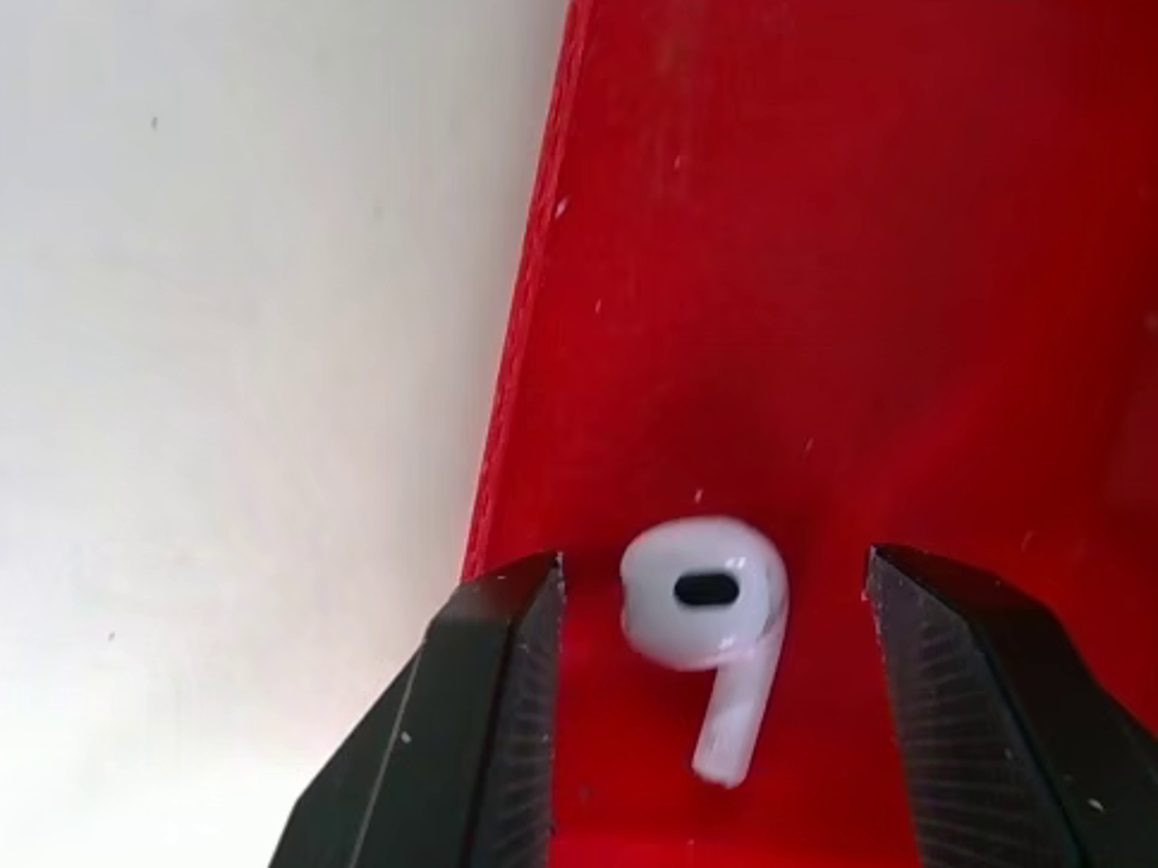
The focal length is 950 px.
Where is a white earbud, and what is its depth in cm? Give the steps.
Position in the image: (704, 582)
Edge pixels: (640, 651), (778, 651)
Size in the image = 778 - 640 = 138 px
True size: about 1.6 cm
Depth = focal length * true size / size in the image = 950 * 1.6 / 138 = 11.0 cm
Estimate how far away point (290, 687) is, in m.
0.112
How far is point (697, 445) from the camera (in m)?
0.108
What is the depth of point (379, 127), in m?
0.100
